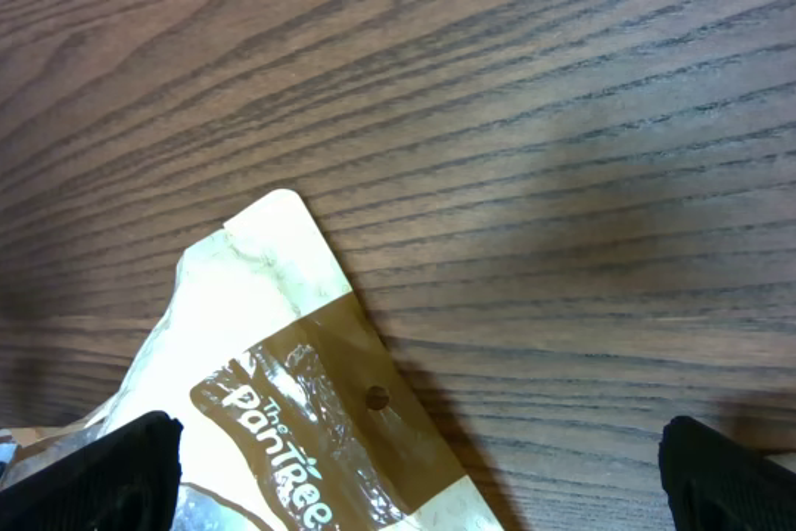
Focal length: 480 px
sideways and vertical correction to aim the gripper at the PanTree pouch? Use cm. 3.6 cm left; 4.4 cm down
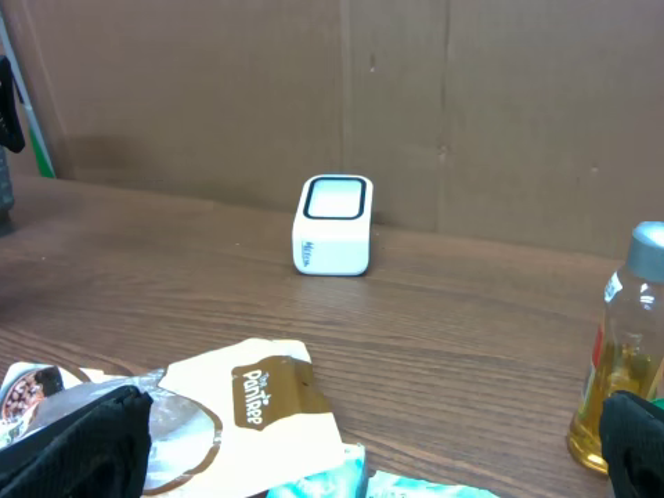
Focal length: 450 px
sideways and vertical correction to aim the gripper at the PanTree pouch seen at [244, 429]? Use cm. 9.3 cm left; 15.7 cm down
